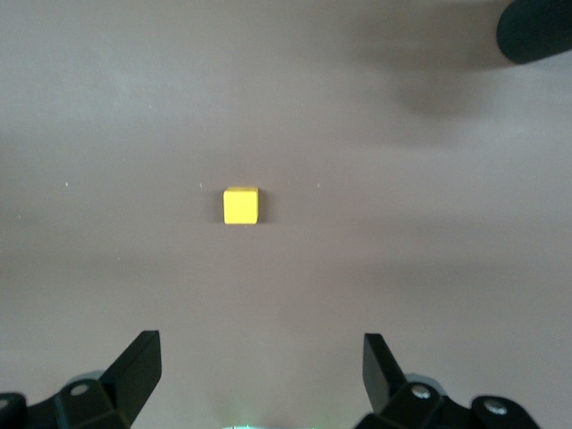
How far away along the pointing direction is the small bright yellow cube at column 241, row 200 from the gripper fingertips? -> 36.1 cm
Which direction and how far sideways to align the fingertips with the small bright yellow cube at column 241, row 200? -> left: 5.5 cm
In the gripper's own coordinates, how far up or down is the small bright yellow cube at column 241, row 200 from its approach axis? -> up: 4.1 cm
